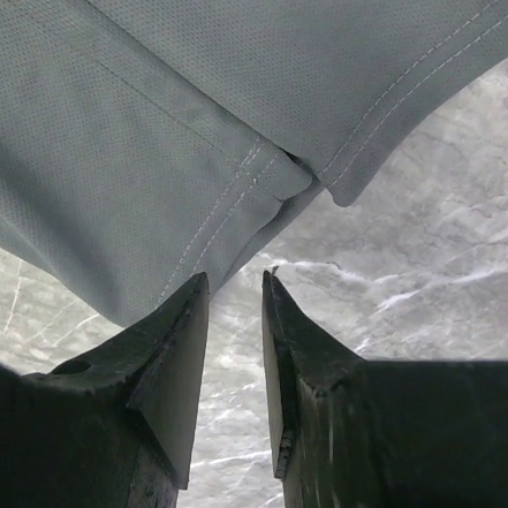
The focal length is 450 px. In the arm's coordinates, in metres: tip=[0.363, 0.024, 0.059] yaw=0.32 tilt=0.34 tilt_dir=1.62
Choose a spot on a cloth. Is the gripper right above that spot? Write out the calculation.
Cloth: at (127, 119)
Spot straight below the gripper: (227, 214)
Gap right in the image ≈ -0.035 m
Gap up in the image ≈ 0.042 m
Image right, in the arm's axes = (cos(yaw), sin(yaw)) = (cos(0.32), sin(0.32)) = (0.949, 0.315)
Image up, in the arm's axes = (-sin(yaw), cos(yaw)) = (-0.315, 0.949)
Move = gap right × image right + gap up × image up = -0.035 × (0.949, 0.315) + 0.042 × (-0.315, 0.949) = (-0.046, 0.029) m
Goal = tip + move = (0.363, 0.024) + (-0.046, 0.029) = (0.317, 0.053) m
Distance to move = √((-0.046)² + 0.029²) = 0.054 m
Lined up (within 0.02 m)? 0.054 ≥ 0.02, so no
